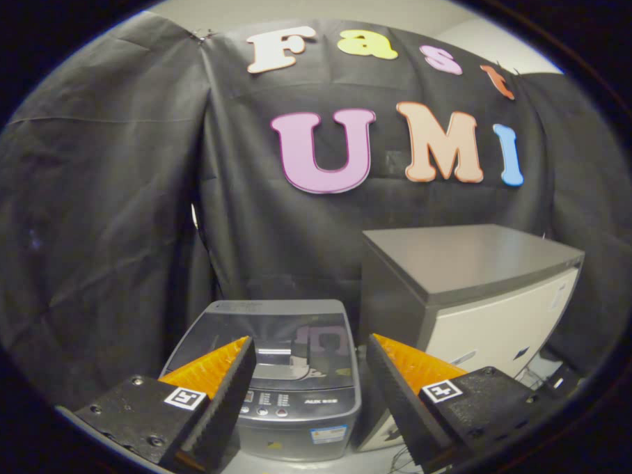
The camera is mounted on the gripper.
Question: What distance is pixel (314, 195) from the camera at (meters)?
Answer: 0.541 m

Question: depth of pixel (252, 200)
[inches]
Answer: 21.3 in

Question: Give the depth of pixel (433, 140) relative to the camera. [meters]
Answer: 0.493 m

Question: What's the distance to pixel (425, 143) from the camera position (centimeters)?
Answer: 49.6 cm

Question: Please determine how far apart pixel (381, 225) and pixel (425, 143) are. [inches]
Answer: 11.2 in

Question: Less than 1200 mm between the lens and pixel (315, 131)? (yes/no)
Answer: yes

